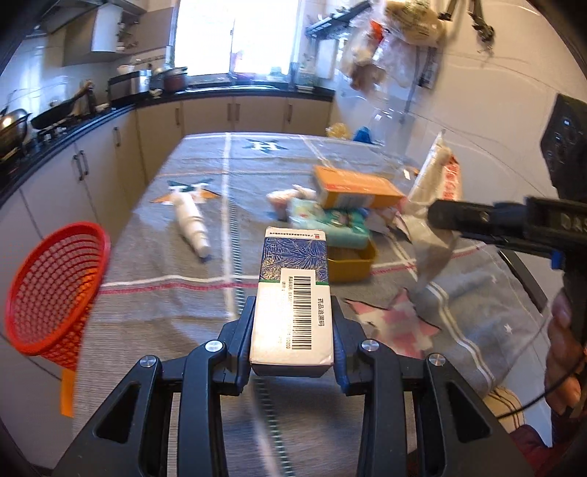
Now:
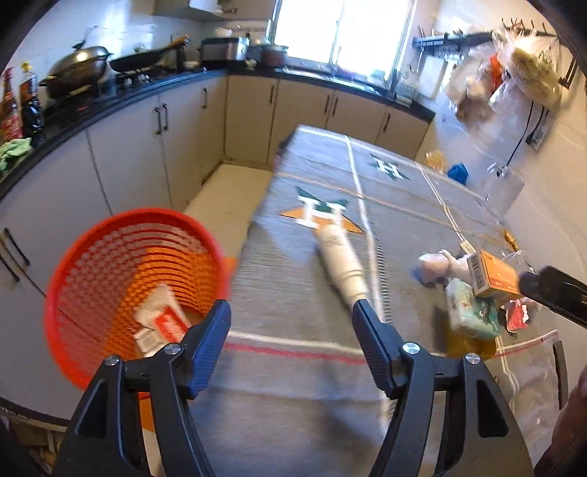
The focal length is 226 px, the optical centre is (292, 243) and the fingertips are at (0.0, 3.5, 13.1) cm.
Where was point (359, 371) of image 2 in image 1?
[202, 295]
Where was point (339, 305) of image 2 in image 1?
[187, 249]
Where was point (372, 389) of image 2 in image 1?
[214, 309]
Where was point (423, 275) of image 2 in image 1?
[278, 212]
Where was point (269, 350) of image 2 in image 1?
[129, 290]
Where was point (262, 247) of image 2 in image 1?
[134, 226]
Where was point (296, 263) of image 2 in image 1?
[157, 229]
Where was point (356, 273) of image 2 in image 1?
[193, 219]
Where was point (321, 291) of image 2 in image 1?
[174, 243]
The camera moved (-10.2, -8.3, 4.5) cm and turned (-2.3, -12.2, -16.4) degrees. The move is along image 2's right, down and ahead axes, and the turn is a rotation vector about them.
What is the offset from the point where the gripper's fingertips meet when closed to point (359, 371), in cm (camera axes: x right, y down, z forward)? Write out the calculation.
Same point in image 1: (202, 295)
Lens distortion: too large to triangulate
Depth ≈ 15.4 cm
Right of the camera ≈ 5.4 cm
Down from the camera ≈ 10.3 cm
Offset = (right, down, depth) - fingertips = (5.4, 10.3, 15.4) - (0.0, 3.5, 13.1) = (5.4, 6.8, 2.3) cm
Between the fingers? no
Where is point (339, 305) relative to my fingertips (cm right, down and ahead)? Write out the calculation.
Same point in image 1: (187, 249)
Lens distortion: too large to triangulate
Depth ≈ 19.5 cm
Right of the camera ≈ 4.2 cm
Down from the camera ≈ 5.6 cm
Offset = (right, down, depth) - fingertips = (4.2, 5.6, 19.5) - (0.0, 3.5, 13.1) = (4.2, 2.1, 6.4) cm
Between the fingers? no
